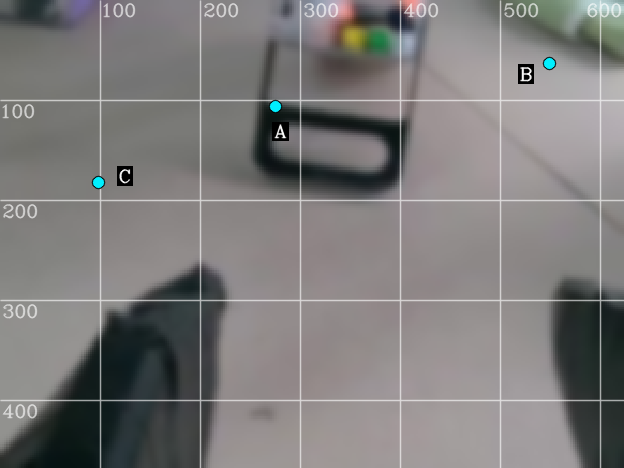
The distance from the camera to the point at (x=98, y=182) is 32.3 cm.
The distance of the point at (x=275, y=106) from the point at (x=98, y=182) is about 9.4 cm.
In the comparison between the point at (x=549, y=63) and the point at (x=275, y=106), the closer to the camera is the point at (x=275, y=106).
